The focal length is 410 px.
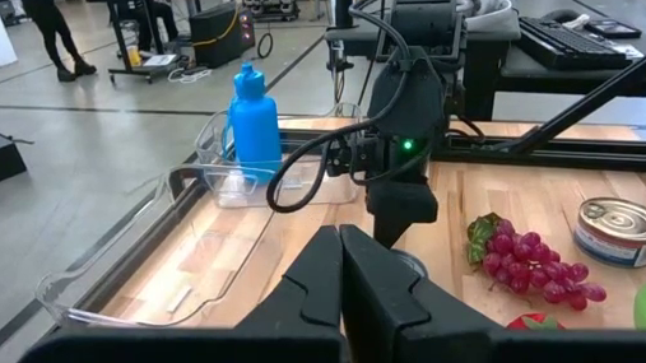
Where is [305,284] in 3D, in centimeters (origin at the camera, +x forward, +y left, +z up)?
(7.2, 0.3, -1.8)

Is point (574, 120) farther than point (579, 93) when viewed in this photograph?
No

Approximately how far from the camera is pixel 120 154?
2815mm

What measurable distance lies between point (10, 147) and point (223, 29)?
2504mm

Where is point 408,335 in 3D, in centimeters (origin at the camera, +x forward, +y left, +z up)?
(5.9, -1.2, -2.2)

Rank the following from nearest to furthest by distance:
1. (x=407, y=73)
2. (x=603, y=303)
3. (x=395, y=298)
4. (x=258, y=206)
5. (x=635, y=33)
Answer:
(x=395, y=298) < (x=407, y=73) < (x=603, y=303) < (x=258, y=206) < (x=635, y=33)

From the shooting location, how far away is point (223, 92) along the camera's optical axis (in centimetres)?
379.2

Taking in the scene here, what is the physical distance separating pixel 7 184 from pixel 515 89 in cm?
296.0

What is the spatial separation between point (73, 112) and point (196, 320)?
3839 mm

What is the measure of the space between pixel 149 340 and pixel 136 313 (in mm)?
497

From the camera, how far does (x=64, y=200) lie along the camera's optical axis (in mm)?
2328

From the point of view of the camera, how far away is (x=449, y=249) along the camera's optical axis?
1.772 ft

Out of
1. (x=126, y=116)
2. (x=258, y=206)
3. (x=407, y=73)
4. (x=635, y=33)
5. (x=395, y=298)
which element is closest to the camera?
(x=395, y=298)

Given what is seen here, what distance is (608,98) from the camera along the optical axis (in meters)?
0.637

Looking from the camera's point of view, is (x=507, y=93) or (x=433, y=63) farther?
(x=507, y=93)

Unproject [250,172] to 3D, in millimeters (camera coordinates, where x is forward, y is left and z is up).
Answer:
(645, 115, 14)

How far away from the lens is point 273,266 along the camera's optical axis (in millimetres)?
528

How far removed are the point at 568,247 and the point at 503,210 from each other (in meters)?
0.098

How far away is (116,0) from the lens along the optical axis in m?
3.732

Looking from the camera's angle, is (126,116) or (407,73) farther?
(126,116)

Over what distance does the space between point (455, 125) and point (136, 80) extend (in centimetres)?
419.5

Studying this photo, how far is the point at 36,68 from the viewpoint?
15.929ft

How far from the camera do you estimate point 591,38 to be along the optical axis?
104.9cm
